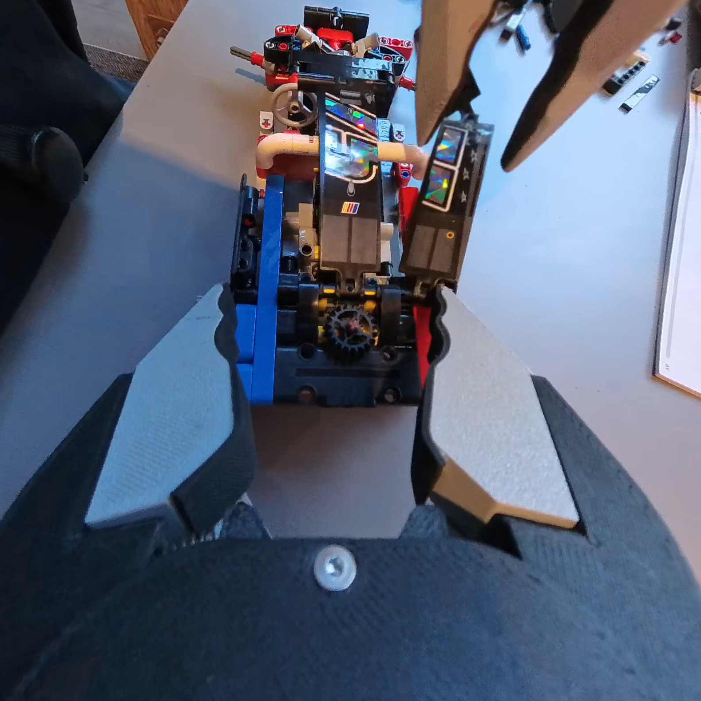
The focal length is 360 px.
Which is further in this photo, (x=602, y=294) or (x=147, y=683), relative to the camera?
(x=602, y=294)

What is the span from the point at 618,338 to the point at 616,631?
0.208m

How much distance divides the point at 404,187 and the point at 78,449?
0.160m

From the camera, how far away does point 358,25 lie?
0.203 m

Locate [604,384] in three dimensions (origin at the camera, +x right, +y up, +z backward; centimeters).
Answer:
(14.0, -1.7, -20.8)

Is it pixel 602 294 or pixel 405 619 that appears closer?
pixel 405 619

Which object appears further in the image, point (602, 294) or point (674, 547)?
point (602, 294)

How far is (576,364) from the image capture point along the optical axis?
20.9 cm

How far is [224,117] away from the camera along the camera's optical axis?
213mm

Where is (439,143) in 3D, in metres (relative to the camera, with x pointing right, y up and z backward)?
(0.037, 0.087, -0.144)

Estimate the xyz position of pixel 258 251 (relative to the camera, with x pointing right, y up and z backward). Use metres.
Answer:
(-0.039, 0.043, -0.145)

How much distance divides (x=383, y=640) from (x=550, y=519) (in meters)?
0.035

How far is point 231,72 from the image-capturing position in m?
0.222

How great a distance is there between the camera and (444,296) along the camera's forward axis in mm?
124

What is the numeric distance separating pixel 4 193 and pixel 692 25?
52.1 centimetres

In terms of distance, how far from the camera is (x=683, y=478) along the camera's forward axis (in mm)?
201

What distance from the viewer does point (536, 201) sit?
233 millimetres

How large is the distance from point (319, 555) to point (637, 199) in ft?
1.009

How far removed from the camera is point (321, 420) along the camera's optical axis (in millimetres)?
180

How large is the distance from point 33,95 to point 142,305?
10.4 cm

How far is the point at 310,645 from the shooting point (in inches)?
1.80
